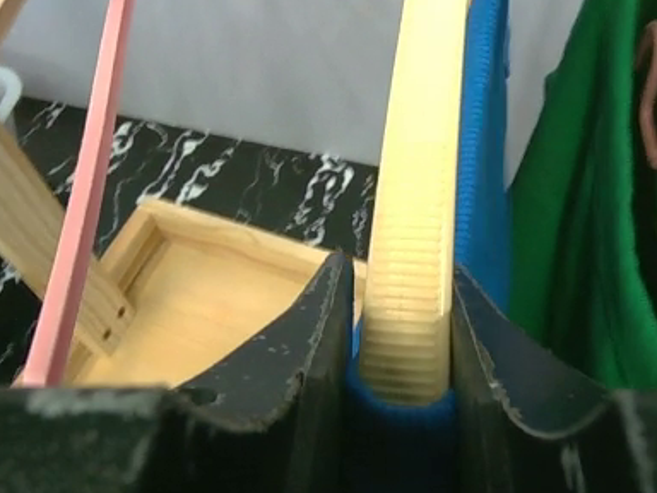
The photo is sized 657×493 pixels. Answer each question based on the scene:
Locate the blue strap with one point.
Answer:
(491, 115)

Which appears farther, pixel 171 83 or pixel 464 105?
pixel 171 83

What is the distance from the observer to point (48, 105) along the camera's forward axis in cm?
79.0

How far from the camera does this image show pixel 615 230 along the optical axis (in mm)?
219

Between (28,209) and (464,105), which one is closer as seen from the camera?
(464,105)

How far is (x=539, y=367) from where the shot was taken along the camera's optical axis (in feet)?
0.284

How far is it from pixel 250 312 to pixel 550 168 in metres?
0.387

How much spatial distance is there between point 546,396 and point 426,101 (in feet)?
0.230

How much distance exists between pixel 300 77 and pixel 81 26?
8.75 inches

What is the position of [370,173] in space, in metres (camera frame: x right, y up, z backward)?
(0.045, 0.077, -0.708)

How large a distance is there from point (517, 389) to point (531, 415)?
0.036ft

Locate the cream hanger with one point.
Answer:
(426, 115)

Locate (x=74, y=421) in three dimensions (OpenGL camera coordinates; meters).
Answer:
(-0.013, -0.009, -0.036)

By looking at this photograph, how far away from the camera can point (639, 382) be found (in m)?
0.197

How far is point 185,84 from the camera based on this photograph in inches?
27.42

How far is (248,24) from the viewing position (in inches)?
23.34

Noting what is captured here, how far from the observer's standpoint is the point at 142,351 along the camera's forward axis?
2.024 ft

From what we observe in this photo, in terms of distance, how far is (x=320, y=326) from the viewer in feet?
0.349

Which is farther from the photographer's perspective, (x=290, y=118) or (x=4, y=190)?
(x=290, y=118)
